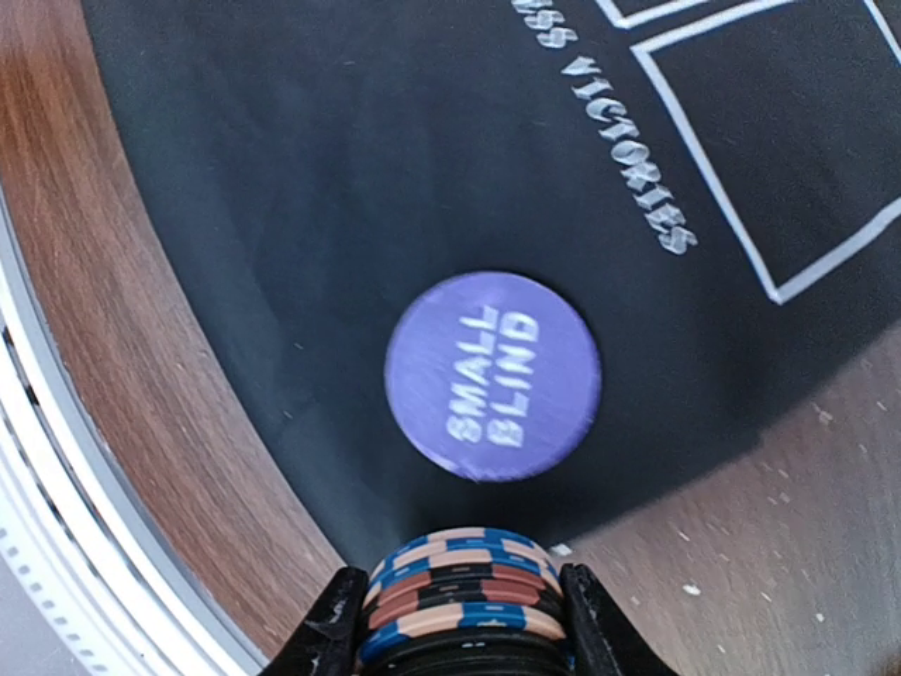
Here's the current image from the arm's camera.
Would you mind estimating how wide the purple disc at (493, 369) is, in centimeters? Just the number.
5.0
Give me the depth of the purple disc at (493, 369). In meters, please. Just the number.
0.110
